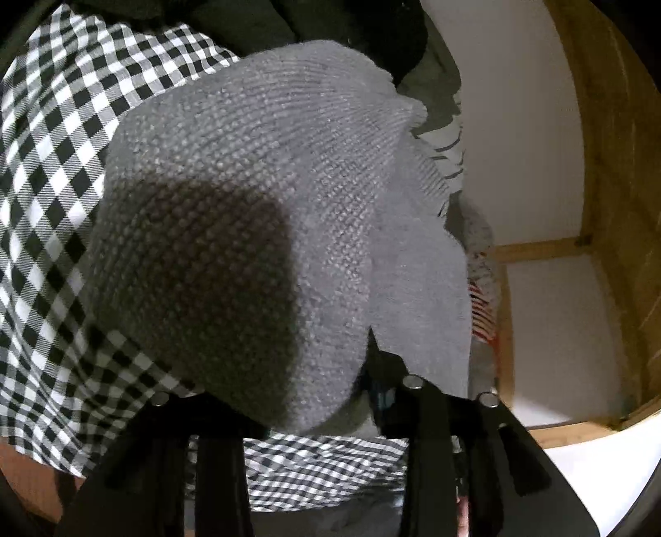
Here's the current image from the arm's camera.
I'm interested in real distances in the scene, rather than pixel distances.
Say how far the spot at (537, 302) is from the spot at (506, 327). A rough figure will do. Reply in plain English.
roughly 27cm

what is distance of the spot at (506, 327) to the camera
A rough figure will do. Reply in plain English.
Around 113cm.

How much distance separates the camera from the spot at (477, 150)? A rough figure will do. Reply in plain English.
The camera is 105cm from the spot at (477, 150).

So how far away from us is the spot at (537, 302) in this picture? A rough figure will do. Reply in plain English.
That's 110cm.

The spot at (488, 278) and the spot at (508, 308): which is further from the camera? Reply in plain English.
The more distant is the spot at (508, 308).

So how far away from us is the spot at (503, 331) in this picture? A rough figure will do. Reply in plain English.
About 113cm from the camera.

